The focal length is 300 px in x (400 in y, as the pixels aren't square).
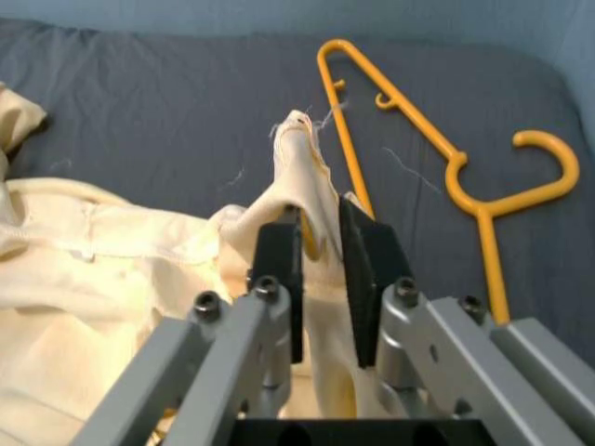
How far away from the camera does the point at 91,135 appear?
1.316 feet

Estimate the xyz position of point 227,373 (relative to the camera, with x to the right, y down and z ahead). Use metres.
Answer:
(-0.014, 0.024, 0.063)

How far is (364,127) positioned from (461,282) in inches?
6.51

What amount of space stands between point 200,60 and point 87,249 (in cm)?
31.4

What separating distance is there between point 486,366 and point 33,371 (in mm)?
288

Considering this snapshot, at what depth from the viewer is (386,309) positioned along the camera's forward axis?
86mm

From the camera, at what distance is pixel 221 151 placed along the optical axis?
1.165 feet

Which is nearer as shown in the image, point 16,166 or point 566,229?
point 566,229

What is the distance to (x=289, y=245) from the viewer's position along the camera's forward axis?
107mm

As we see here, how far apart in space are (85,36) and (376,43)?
582 millimetres

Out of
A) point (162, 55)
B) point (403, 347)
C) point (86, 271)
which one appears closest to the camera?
point (403, 347)

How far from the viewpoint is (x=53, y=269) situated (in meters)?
0.256

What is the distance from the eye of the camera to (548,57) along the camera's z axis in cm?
40.7

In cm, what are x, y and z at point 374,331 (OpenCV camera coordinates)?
(2.5, 2.6, 9.6)

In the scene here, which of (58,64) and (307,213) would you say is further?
(58,64)

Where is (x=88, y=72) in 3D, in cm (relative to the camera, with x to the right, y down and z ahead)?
(-34.3, -18.8, 50.1)

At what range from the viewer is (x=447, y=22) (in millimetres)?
439

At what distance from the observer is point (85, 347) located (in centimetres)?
22.6

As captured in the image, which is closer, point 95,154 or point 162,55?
point 95,154

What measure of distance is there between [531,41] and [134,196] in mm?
537

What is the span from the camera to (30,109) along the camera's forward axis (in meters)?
0.404

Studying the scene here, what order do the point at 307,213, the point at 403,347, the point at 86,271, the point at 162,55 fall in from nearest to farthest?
the point at 403,347
the point at 307,213
the point at 86,271
the point at 162,55

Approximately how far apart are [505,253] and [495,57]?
10.13 inches
